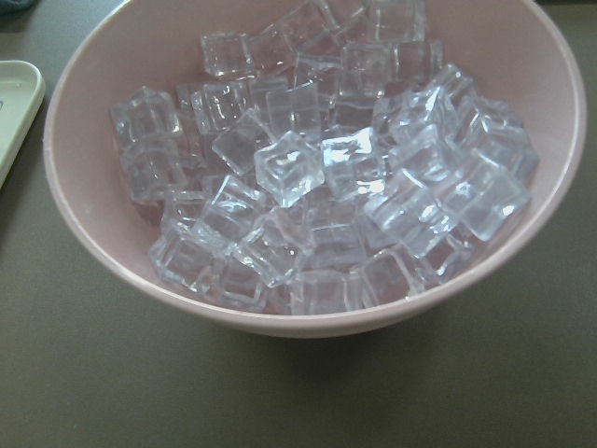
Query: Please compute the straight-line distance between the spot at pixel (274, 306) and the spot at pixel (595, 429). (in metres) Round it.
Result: approximately 0.15 metres
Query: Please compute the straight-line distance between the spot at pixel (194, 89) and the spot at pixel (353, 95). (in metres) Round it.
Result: approximately 0.08 metres
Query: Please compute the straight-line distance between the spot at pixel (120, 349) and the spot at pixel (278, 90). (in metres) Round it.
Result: approximately 0.15 metres
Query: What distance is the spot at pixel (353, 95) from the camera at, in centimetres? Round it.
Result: approximately 22 centimetres
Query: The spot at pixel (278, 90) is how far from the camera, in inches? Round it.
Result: approximately 9 inches
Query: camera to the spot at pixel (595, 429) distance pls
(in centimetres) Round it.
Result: approximately 18 centimetres
